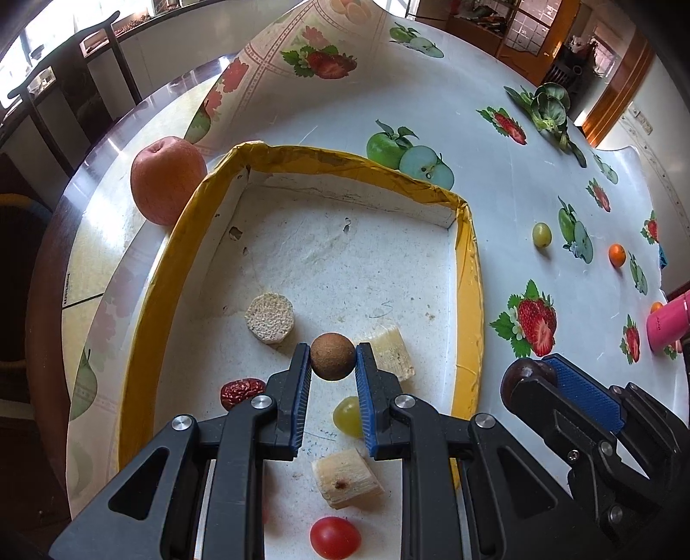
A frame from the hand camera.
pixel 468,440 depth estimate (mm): 63
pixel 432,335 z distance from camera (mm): 175
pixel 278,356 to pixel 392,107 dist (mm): 270
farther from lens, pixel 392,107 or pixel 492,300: pixel 392,107
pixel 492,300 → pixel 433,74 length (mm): 300
